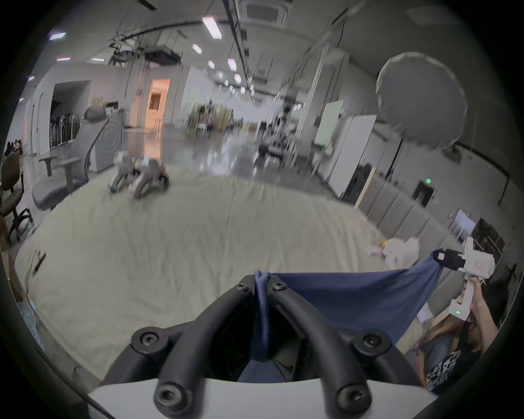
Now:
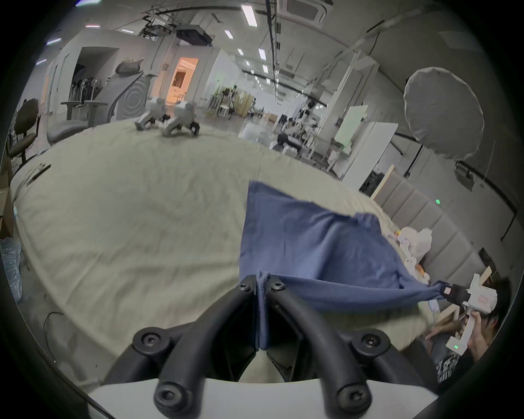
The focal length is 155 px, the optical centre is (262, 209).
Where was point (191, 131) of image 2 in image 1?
[161, 184]
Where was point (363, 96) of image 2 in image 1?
[337, 91]
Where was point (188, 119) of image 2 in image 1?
[155, 173]
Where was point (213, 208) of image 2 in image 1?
[184, 290]
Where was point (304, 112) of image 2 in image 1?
[281, 119]
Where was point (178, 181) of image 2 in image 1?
[152, 264]
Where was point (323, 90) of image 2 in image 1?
[298, 90]
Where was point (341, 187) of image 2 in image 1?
[320, 208]
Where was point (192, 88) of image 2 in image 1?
[168, 110]
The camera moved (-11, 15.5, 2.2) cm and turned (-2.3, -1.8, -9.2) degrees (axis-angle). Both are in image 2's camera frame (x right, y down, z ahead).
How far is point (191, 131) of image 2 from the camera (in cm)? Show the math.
Same point in image 1: (161, 184)
Lens distortion: too large to triangulate
Depth ≈ 68.6 cm
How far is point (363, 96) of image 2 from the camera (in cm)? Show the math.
Same point in image 1: (337, 91)
Lens distortion: too large to triangulate
Depth ≈ 399.2 cm
